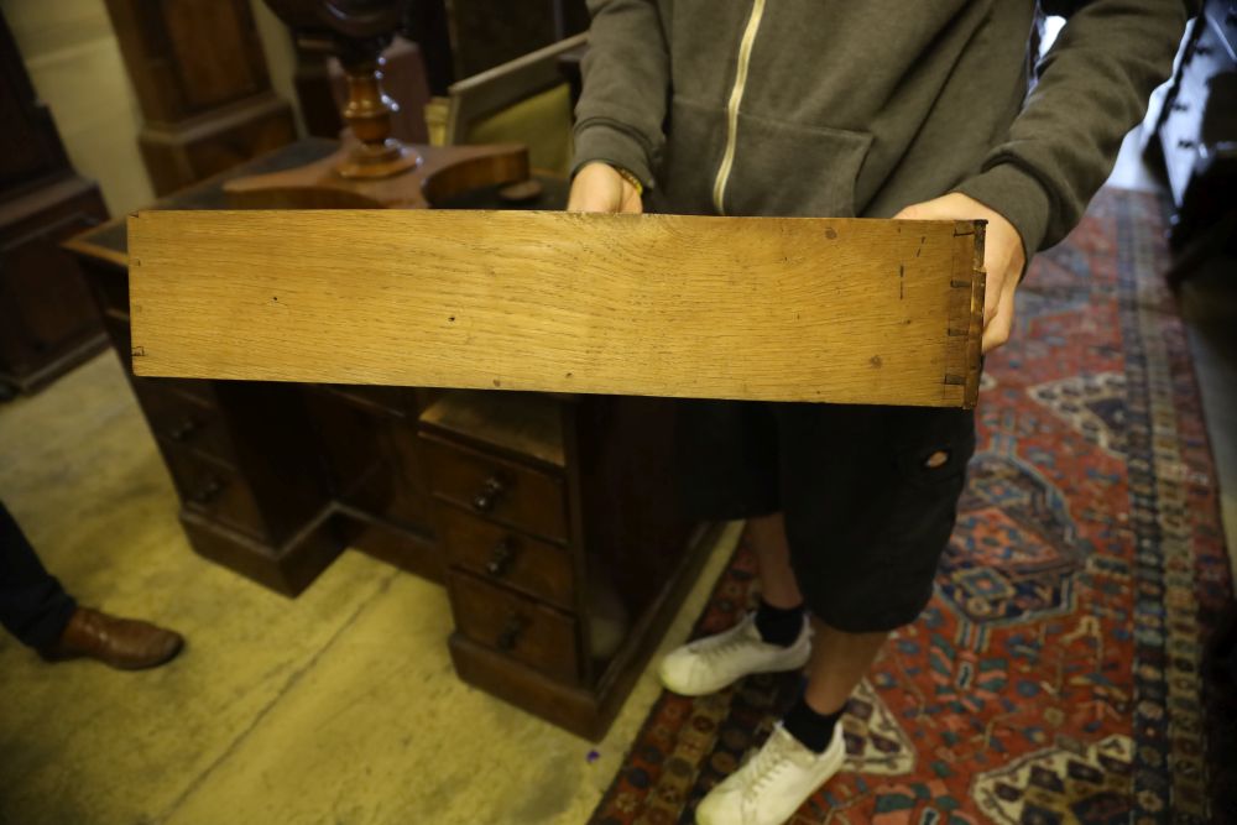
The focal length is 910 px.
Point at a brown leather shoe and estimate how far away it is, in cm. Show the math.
Pixel: (114, 641)
Endpoints: (40, 651), (182, 646)
Span in pixels = sqrt((182 - 40)^2 + (651 - 646)^2) = 142 px
Real span ≈ 23.9 cm
Distance from the camera = focal length * real span / span in pixels = 910 * 23.9 / 142 = 153.2 cm
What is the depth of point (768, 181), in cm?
97.1
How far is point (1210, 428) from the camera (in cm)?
199.7
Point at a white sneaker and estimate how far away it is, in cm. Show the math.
Pixel: (730, 658)
Endpoints: (659, 674), (810, 640)
Span in pixels = sqrt((810 - 659)^2 + (674 - 640)^2) = 155 px
Real span ≈ 25.0 cm
Distance from the camera = focal length * real span / span in pixels = 910 * 25.0 / 155 = 146.8 cm
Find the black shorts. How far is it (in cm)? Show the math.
Pixel: (835, 495)
Endpoints: (677, 426), (946, 542)
Span in pixels = sqrt((946 - 677)^2 + (542 - 426)^2) = 293 px
Real span ≈ 34.2 cm
Distance from the camera = focal length * real span / span in pixels = 910 * 34.2 / 293 = 106.2 cm
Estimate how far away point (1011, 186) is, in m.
0.808
